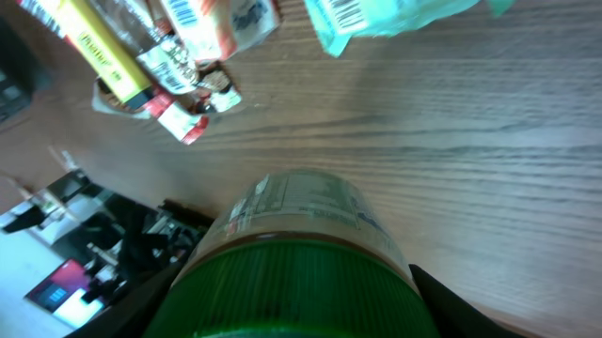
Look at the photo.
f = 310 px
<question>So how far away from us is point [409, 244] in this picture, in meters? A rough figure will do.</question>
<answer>About 0.25 m.</answer>
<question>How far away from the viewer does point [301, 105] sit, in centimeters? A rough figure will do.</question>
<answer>I'd say 21 cm.</answer>
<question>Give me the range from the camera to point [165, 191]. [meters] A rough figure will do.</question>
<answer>Around 0.51 m.</answer>
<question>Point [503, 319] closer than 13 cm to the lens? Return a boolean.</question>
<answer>False</answer>
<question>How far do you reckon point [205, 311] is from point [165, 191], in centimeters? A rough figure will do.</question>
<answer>Around 50 cm.</answer>
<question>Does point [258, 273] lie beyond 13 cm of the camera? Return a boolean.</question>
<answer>False</answer>
